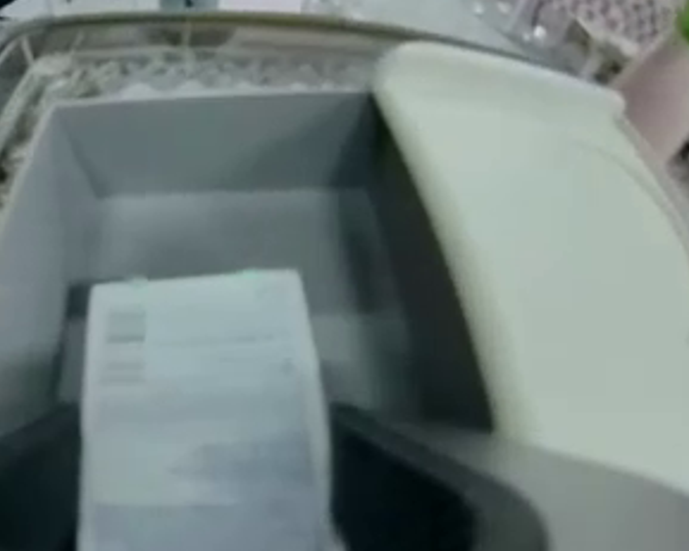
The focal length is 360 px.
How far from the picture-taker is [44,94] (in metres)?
0.170

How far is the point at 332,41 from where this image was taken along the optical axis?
27.5 centimetres

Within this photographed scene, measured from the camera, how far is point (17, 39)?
0.167m

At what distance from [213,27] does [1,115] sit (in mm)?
184

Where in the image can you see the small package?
(206, 471)

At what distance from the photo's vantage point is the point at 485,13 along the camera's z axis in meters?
2.507

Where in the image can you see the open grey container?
(210, 172)

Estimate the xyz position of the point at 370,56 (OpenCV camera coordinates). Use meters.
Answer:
(0.033, -0.182, 0.284)

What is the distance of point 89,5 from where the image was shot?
124.3 centimetres

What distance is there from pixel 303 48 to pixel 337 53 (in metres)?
0.029

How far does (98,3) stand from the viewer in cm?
126.9

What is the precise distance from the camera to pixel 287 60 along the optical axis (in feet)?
0.823

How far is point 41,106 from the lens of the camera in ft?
0.548

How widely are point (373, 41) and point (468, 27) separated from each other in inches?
100.56

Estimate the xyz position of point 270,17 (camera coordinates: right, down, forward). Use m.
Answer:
(-0.047, -0.216, 0.256)
